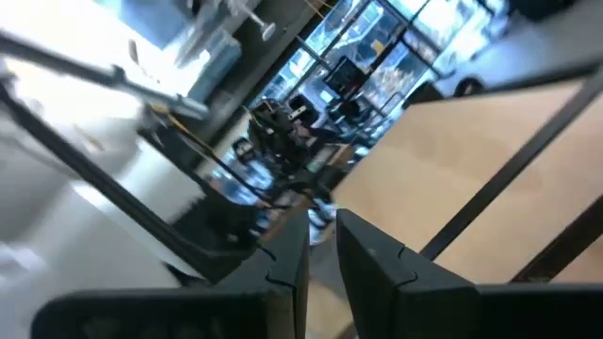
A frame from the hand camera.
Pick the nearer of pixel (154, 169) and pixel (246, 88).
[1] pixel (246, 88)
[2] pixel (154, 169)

[2] pixel (154, 169)

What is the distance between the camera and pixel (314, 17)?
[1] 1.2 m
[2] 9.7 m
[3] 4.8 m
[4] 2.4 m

[3] 4.8 m

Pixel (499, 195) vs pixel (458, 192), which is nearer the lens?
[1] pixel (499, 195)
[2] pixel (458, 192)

[1] pixel (499, 195)

